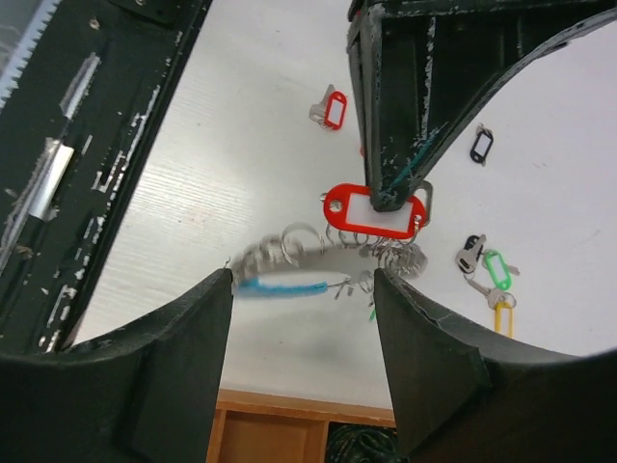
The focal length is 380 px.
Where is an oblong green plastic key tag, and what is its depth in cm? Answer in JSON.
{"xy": [496, 265], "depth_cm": 43.6}
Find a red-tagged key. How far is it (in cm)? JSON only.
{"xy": [348, 209], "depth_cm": 17.2}
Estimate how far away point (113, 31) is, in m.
0.373
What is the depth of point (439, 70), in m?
0.152
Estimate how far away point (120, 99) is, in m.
0.363
